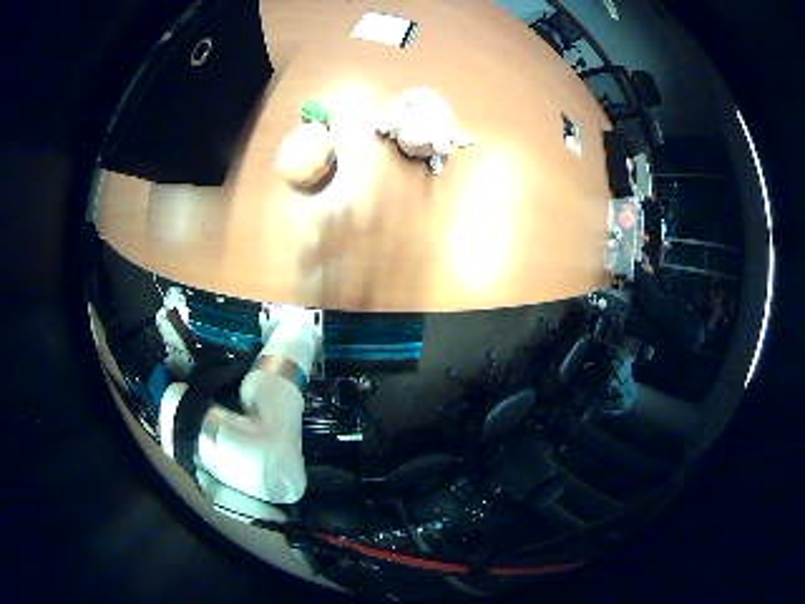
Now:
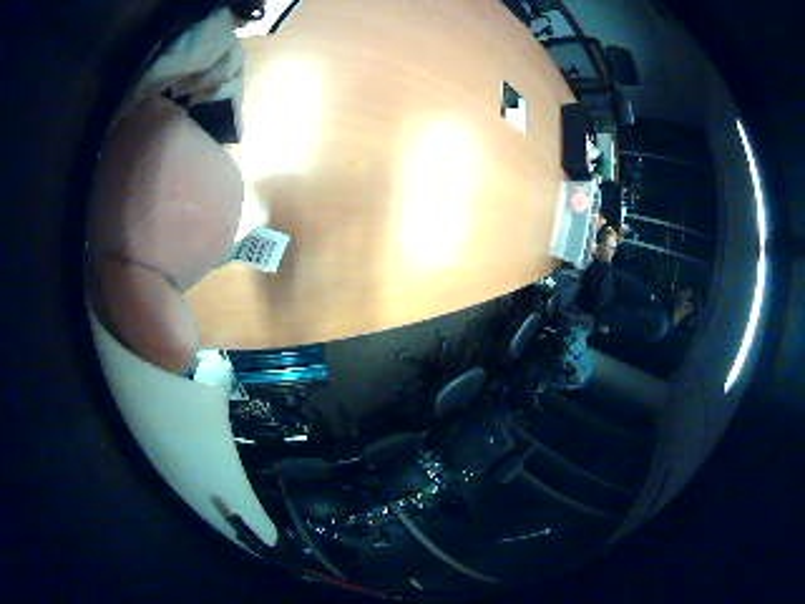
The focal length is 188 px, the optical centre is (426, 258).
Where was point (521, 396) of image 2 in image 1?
[566, 423]
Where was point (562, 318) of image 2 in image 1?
[609, 343]
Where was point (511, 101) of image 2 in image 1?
[569, 130]
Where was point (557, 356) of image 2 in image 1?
[604, 381]
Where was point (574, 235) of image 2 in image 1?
[623, 249]
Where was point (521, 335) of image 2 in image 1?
[571, 358]
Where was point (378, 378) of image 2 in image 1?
[424, 396]
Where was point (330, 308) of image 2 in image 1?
[450, 279]
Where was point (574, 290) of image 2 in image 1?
[625, 306]
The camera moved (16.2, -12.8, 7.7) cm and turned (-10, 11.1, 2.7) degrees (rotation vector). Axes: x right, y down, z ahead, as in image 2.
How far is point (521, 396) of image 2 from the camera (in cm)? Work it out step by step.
In image 1: (566, 423)
Lens distortion: too large to triangulate
Estimated depth ≈ 162.0 cm
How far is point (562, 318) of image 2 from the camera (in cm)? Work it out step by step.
In image 1: (609, 343)
Lens distortion: too large to triangulate
Estimated depth ≈ 179.6 cm
